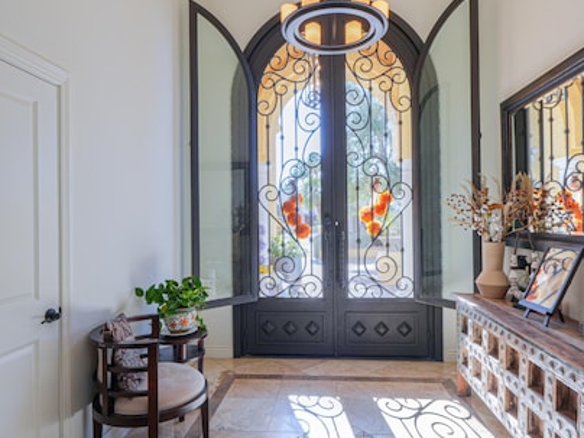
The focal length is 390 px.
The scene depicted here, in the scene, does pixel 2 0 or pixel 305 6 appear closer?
pixel 2 0

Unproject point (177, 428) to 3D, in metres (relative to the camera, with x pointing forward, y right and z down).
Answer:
(2.64, -0.75, 1.39)

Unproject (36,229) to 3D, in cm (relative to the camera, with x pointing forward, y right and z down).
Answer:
(190, -120, 5)

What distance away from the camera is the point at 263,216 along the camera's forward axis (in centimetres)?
383

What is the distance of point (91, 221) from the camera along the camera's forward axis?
2291 mm

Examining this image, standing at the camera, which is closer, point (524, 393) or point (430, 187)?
point (524, 393)

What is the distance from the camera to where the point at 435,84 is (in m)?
3.41

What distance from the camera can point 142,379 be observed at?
2.19m

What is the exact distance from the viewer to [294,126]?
3782mm

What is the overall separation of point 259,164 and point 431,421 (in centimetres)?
258

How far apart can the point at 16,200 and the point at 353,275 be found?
9.12 feet

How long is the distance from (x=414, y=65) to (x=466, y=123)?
83cm

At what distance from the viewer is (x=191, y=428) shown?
264 centimetres

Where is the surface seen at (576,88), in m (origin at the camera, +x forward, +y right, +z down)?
(2.08, 1.58, -0.72)

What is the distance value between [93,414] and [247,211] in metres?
2.00

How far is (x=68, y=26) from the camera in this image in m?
2.10

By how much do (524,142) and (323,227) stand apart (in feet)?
6.04

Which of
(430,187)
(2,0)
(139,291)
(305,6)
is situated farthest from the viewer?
(430,187)

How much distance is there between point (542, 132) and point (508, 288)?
3.48 feet

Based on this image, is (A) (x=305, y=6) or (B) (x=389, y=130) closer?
(A) (x=305, y=6)

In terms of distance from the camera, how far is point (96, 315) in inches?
91.3

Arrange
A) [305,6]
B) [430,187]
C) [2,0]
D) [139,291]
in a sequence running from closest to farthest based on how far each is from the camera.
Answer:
[2,0] < [305,6] < [139,291] < [430,187]

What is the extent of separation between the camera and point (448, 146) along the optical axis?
3.36 metres
